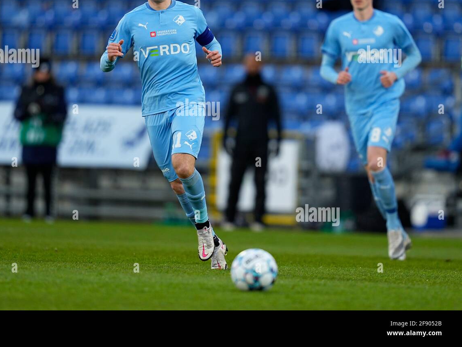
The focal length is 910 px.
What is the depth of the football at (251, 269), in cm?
584.0
